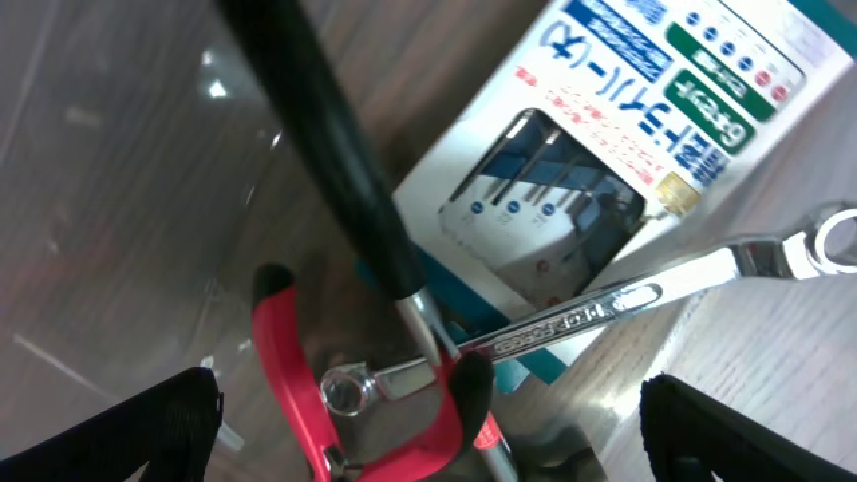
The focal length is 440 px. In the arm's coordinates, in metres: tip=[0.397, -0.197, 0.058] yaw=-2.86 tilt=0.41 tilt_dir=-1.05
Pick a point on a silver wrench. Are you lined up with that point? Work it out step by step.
Silver wrench: at (630, 297)
Going straight down, the gripper lands at: (438, 355)
Error right in the image ≈ 0.053 m
Error up in the image ≈ 0.017 m
Image right, in the arm's axes = (cos(yaw), sin(yaw)) = (cos(-2.86), sin(-2.86)) = (-0.961, -0.278)
Image up, in the arm's axes = (-sin(yaw), cos(yaw)) = (0.278, -0.961)
Move = error right × image right + error up × image up = 0.053 × (-0.961, -0.278) + 0.017 × (0.278, -0.961) = (-0.046, -0.031) m
Goal = tip + move = (0.397, -0.197) + (-0.046, -0.031) = (0.351, -0.228) m
Distance to move = √((-0.046)² + (-0.031)²) = 0.055 m
Lined up (within 0.02 m)? 0.055 ≥ 0.02, so no
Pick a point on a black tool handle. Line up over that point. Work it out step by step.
Black tool handle: at (336, 149)
Going straight down, the gripper lands at: (438, 355)
Error right in the image ≈ -0.022 m
Error up in the image ≈ 0.054 m
Image right, in the arm's axes = (cos(yaw), sin(yaw)) = (cos(-2.86), sin(-2.86)) = (-0.961, -0.278)
Image up, in the arm's axes = (-sin(yaw), cos(yaw)) = (0.278, -0.961)
Move = error right × image right + error up × image up = -0.022 × (-0.961, -0.278) + 0.054 × (0.278, -0.961) = (0.036, -0.046) m
Goal = tip + move = (0.397, -0.197) + (0.036, -0.046) = (0.433, -0.243) m
Distance to move = √(0.036² + (-0.046)²) = 0.058 m
Already lined up (within 0.02 m)? 0.058 ≥ 0.02, so no
